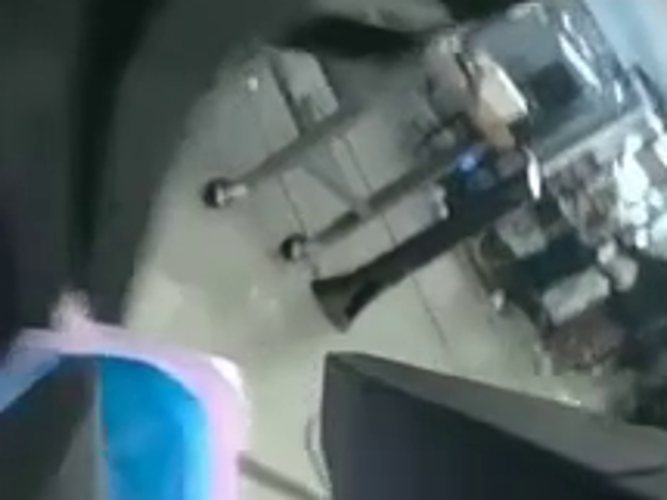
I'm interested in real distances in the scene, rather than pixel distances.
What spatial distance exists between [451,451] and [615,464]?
17 mm

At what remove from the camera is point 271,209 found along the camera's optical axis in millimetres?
4405

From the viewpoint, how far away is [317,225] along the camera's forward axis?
4.461m

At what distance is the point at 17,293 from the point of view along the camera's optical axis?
14.6 centimetres

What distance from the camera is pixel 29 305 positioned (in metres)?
0.147

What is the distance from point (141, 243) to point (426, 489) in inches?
3.56

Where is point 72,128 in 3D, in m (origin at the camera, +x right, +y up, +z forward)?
(-0.041, 0.019, 0.152)

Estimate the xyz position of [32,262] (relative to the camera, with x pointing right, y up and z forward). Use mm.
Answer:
(-45, -2, 146)

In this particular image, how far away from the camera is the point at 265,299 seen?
3.754 meters

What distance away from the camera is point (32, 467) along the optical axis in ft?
0.251

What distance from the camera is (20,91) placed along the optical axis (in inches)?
5.63

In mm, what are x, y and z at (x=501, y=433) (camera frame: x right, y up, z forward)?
(11, -13, 76)

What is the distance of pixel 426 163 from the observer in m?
4.313

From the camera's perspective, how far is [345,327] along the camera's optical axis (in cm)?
434.3

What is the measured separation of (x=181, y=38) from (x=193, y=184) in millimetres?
3631
